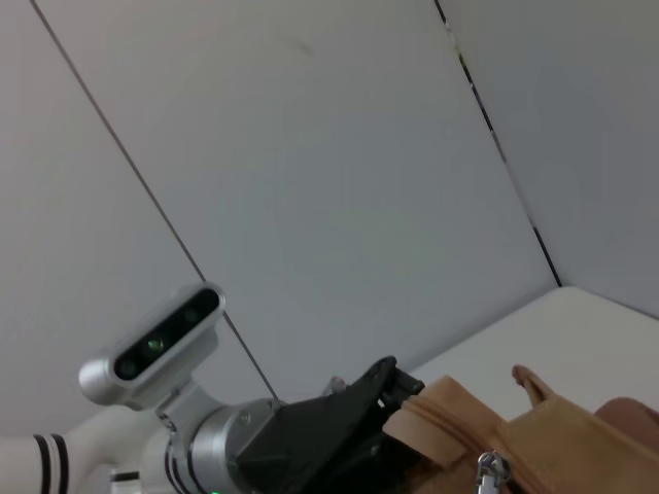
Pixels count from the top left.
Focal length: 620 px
Which is further off, the point at (x=11, y=61) or the point at (x=288, y=396)? The point at (x=288, y=396)
farther from camera: the point at (x=424, y=101) than the point at (x=608, y=196)? (yes/no) Yes
Range to the point at (x=215, y=20)? 69.5 centimetres
What's the camera depth reading for the point at (x=252, y=364)? 79.0 centimetres
